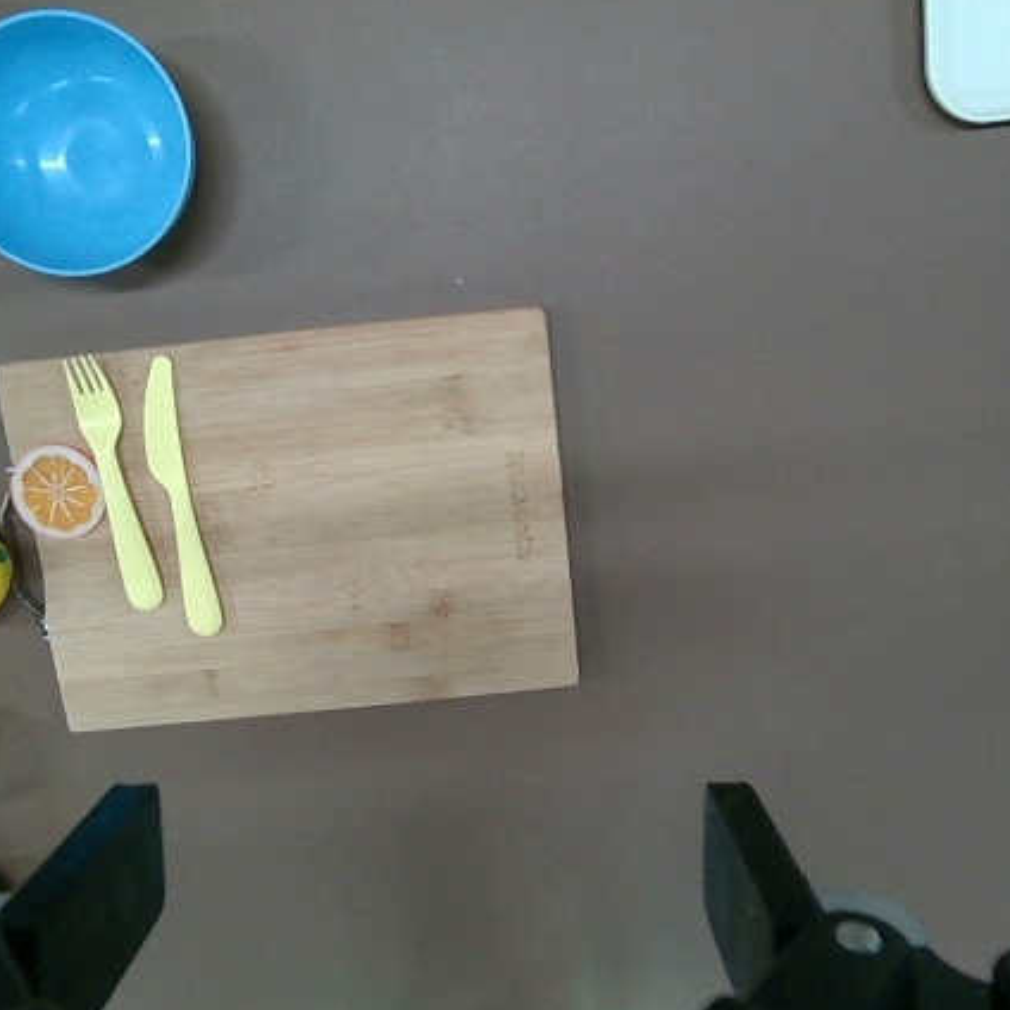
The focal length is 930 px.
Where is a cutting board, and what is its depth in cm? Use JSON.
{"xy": [377, 463], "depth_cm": 55.7}
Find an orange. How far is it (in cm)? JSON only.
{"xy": [53, 482], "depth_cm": 55.3}
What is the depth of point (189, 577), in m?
0.57
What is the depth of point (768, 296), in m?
0.55
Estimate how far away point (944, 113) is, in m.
0.53
